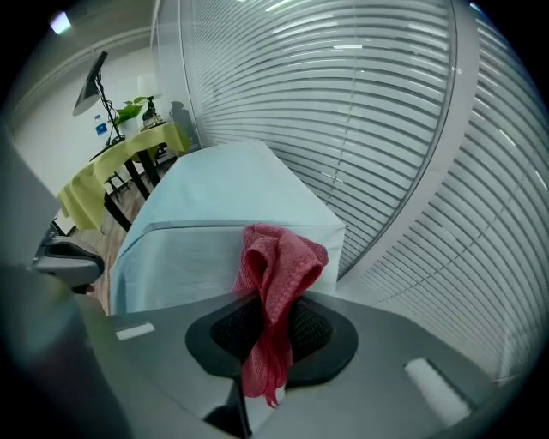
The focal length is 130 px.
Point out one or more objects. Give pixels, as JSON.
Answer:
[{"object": "cloth", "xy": [274, 282]}]

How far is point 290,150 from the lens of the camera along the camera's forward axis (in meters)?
0.36

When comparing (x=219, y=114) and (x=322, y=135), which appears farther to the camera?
(x=219, y=114)

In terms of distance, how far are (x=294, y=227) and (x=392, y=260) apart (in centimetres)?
36.9

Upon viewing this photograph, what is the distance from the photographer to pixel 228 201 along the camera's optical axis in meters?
0.14

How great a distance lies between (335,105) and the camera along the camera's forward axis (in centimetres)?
20.9

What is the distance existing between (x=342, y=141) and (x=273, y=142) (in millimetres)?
229

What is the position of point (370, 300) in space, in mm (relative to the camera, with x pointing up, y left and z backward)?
(-330, -392, -409)

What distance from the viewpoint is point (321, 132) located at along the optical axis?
10.60 inches

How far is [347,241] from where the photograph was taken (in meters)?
0.37

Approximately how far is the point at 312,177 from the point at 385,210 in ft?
0.69

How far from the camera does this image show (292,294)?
0.250 ft

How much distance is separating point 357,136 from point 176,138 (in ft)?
3.18

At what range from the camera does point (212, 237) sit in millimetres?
120

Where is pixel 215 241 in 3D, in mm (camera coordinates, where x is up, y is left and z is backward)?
(-21, 58, -121)

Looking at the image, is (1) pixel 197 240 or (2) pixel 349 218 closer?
(1) pixel 197 240

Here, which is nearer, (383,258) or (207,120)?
(383,258)

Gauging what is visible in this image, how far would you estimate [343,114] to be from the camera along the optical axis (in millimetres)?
210
